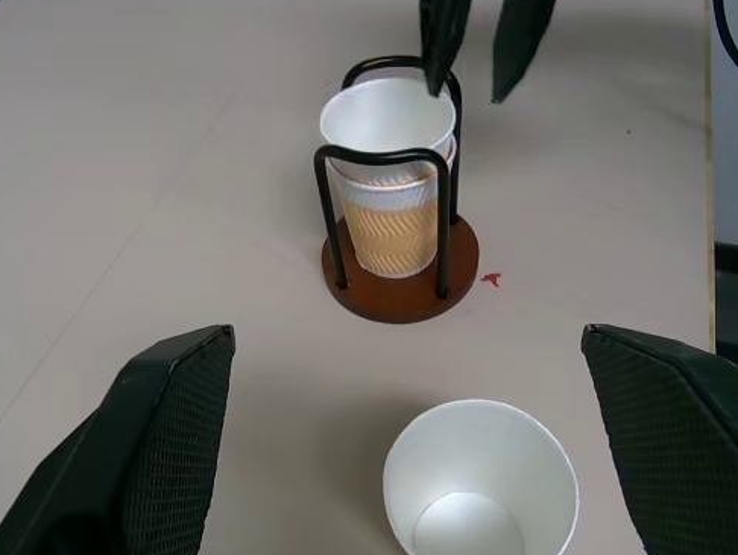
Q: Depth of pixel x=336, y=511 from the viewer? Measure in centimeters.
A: 29.8 cm
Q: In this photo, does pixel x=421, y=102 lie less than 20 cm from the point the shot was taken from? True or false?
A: false
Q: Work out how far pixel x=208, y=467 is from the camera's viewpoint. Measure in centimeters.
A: 8.8 cm
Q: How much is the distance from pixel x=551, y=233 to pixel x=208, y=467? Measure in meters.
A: 0.348 m
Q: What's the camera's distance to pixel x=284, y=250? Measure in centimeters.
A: 41.1 cm
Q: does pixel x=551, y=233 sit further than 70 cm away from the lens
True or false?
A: false
